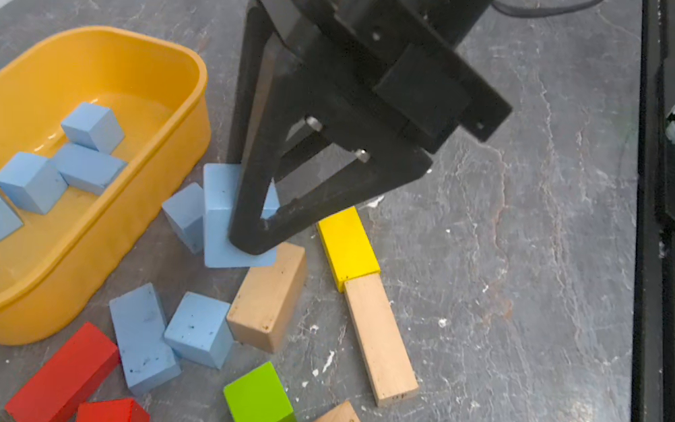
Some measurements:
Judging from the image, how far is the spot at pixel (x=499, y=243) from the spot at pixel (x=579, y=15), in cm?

Looks like 32.4 centimeters.

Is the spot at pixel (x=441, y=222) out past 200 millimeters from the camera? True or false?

true

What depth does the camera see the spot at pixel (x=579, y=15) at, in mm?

About 508 millimeters.

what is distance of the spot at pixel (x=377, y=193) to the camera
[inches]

About 6.6 inches.

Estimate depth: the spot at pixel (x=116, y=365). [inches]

It's about 11.1 inches away.

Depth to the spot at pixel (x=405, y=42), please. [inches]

Estimated at 4.6 inches.

